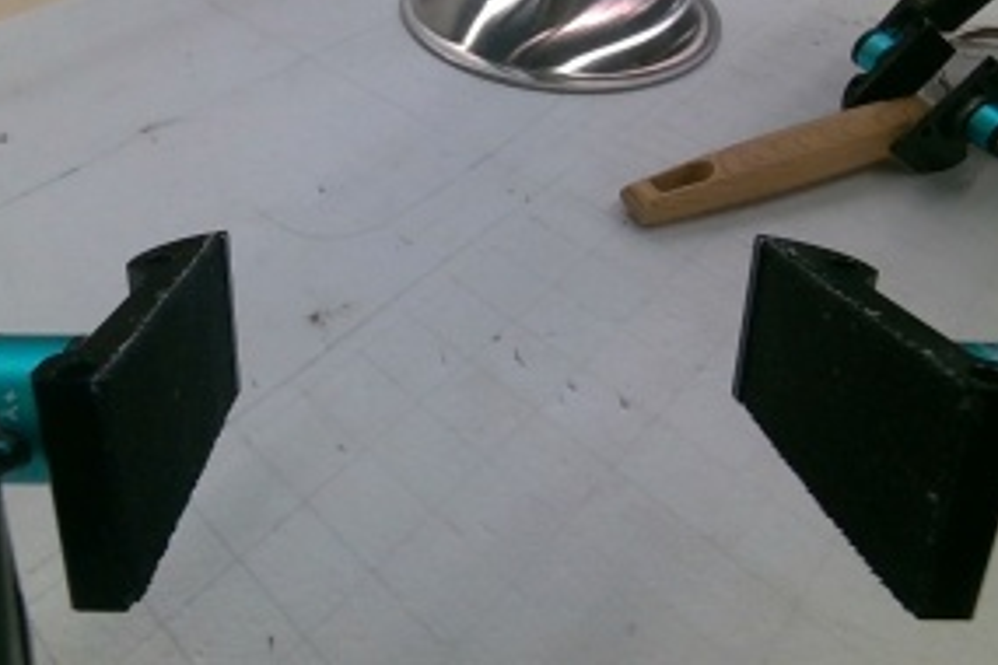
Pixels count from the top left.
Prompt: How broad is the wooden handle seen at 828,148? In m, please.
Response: 0.020 metres

